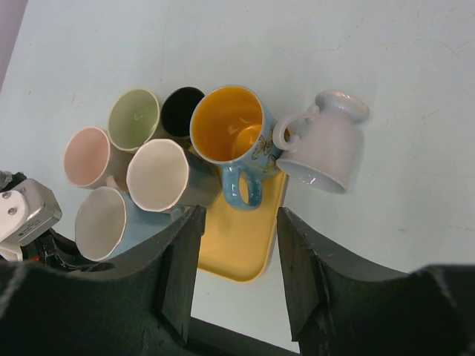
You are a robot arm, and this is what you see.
Question: If the arm must approach the green mug located at [134, 125] from the side without crossing over the handle located at [231, 173] in the image, should it come from the left or right?
Answer: left

Question: Sorting the image centre and the light blue mug located at [111, 225] by x ascending, which comes first, the centre or the object?
Answer: the object

Question: Numbering the items starting from the image's left edge, which gets number 1, the light blue mug located at [111, 225] or the handle located at [231, 173]?
Answer: the light blue mug

